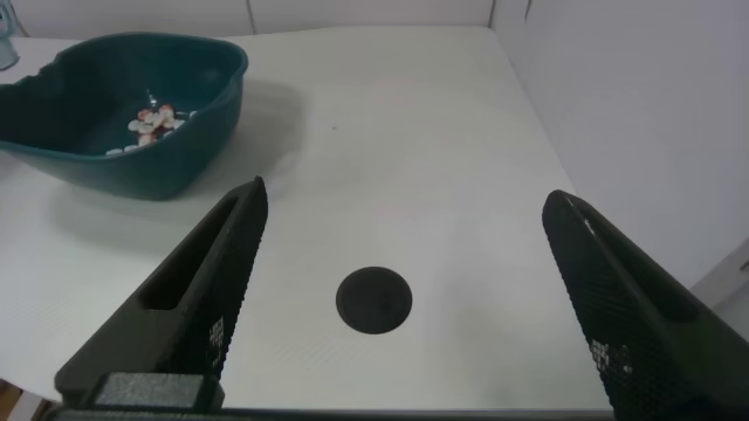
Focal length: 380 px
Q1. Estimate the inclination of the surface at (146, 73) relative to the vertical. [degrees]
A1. 17

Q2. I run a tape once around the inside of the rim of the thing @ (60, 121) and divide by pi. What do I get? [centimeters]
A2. 21

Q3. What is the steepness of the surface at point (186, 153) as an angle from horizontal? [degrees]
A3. 77

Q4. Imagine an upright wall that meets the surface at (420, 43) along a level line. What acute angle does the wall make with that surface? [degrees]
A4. 90

